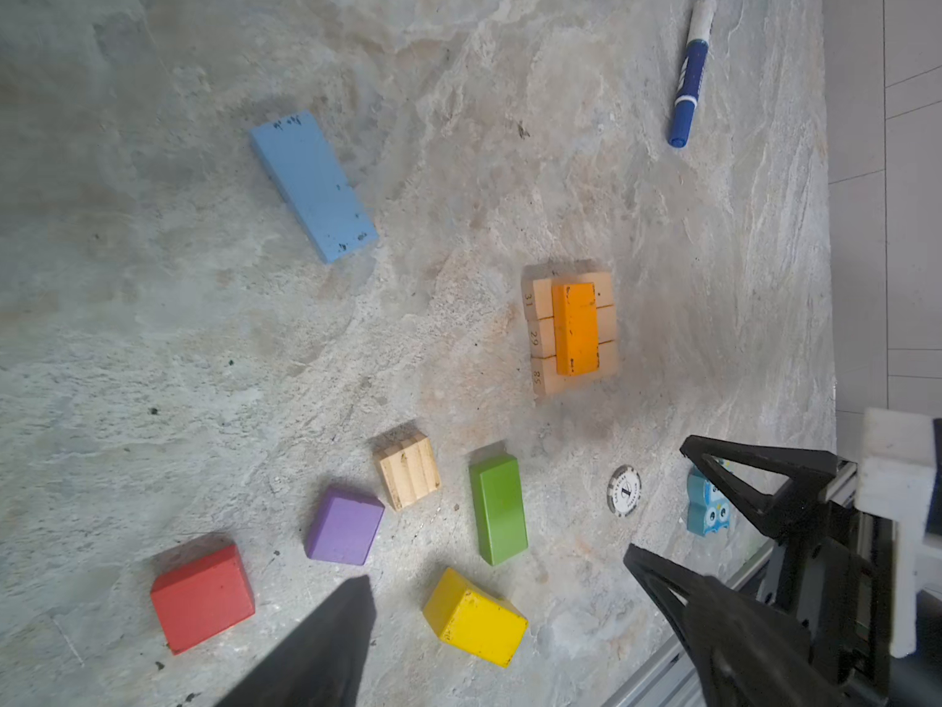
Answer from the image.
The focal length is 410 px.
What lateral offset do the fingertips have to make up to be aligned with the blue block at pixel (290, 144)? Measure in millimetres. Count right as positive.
-110
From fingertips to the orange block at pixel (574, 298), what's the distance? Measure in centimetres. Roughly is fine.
21
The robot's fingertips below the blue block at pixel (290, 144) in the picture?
yes
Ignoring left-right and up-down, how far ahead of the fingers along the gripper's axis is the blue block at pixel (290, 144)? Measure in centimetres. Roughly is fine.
15
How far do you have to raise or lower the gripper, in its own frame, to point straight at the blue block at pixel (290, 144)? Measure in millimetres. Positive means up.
86
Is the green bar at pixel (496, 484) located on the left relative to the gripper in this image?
yes
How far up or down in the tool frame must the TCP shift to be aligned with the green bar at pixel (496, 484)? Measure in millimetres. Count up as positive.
-98
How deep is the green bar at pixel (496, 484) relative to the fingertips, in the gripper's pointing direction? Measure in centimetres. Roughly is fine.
14
